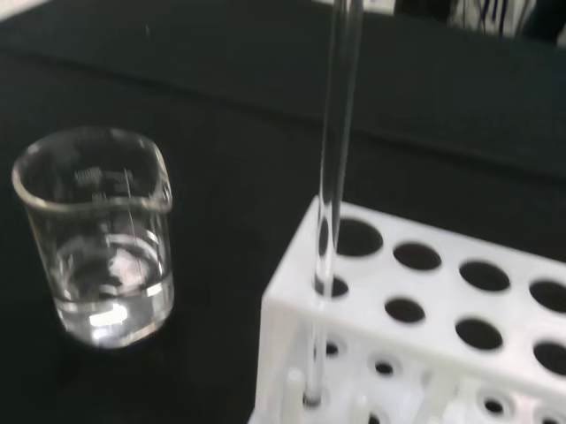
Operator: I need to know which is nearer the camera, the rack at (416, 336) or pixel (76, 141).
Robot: rack at (416, 336)
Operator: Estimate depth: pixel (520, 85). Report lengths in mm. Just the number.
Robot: 591
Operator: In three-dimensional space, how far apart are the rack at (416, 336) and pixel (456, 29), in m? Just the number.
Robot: 0.606
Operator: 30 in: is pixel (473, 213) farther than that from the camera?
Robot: no
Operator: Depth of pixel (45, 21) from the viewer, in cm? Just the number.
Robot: 63.7
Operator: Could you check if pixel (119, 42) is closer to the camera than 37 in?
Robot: yes
